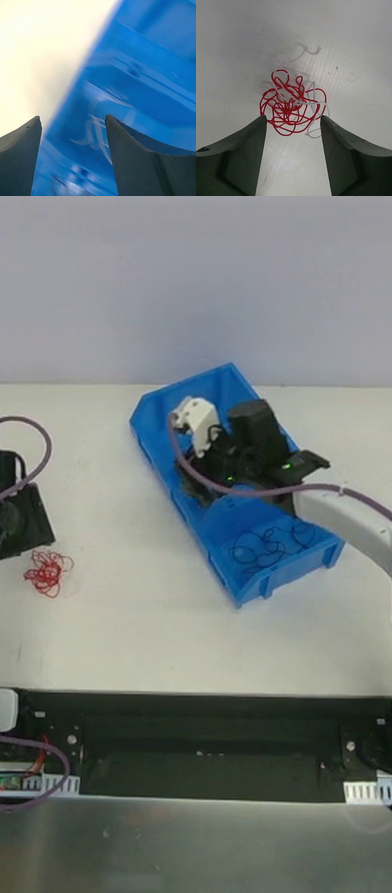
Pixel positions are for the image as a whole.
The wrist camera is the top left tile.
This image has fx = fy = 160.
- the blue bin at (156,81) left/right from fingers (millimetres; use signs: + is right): 111
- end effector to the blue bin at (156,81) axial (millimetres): 73
